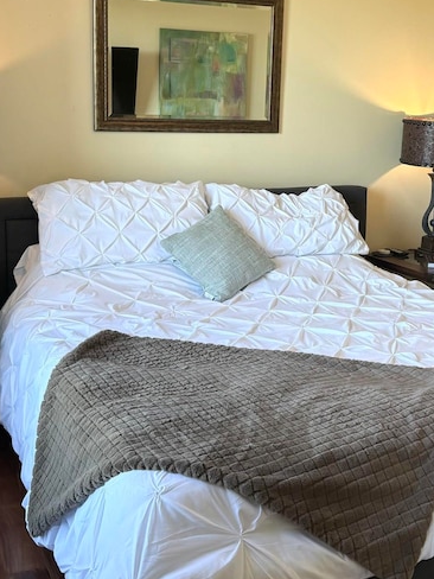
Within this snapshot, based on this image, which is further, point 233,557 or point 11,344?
point 11,344

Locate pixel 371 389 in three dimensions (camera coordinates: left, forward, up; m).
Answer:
(-0.43, 2.06, -0.27)

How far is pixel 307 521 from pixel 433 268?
2.37 metres

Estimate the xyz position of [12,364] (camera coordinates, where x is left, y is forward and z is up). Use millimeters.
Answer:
(740, 2730, -269)

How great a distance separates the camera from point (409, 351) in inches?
94.8

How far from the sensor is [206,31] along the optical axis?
357cm

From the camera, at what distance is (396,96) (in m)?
4.10

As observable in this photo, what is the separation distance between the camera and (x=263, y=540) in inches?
63.1

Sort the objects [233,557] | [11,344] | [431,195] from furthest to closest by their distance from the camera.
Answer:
[431,195] > [11,344] > [233,557]

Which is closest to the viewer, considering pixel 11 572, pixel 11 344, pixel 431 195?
pixel 11 572

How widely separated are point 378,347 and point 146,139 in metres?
1.70

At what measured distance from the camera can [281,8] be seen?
3.69 meters

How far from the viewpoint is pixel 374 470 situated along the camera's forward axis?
1.74 m

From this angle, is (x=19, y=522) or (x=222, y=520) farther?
(x=19, y=522)

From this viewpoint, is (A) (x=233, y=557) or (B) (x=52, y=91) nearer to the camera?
(A) (x=233, y=557)

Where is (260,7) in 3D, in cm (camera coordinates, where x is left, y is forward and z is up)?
(-22, 366, 143)

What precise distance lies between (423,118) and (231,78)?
3.44 feet

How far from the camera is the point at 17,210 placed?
3.29 metres

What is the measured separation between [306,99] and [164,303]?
1618 mm

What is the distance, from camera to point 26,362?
2.52 meters

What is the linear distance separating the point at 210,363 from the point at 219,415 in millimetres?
390

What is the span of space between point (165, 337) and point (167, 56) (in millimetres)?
1652

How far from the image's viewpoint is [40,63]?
332 cm
